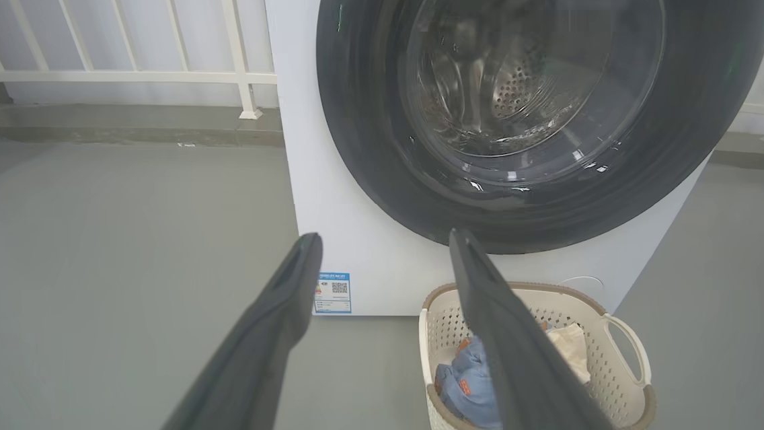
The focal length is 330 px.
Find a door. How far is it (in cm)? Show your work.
Location: (368, 148)
Endpoints: (321, 99), (744, 99)
Size in the image = 744 - 321 = 423 px
Real size ~ 49.2 cm
Depth = focal length * real size / size in the image = 330 * 49.2 / 423 = 38.4 cm
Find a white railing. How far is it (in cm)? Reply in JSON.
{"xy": [120, 77], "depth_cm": 117.6}
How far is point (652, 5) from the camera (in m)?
0.350
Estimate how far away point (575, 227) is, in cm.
46.9
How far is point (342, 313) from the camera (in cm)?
62.5
